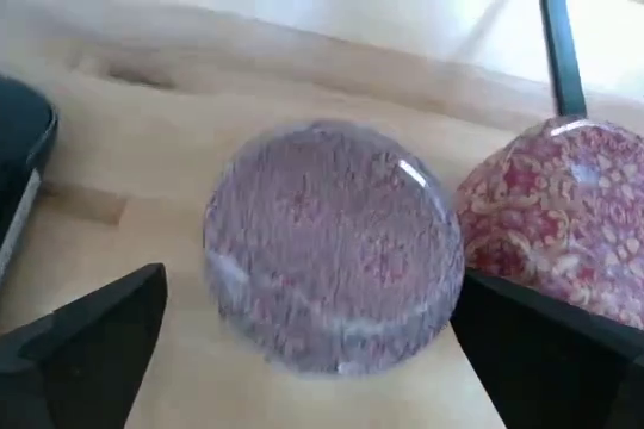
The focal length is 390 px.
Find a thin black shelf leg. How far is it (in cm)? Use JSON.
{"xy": [561, 54], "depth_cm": 17.8}
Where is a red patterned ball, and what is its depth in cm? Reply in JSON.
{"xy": [579, 221], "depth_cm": 8.9}
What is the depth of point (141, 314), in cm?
8.9
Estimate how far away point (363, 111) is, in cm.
14.6
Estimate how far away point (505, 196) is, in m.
0.098
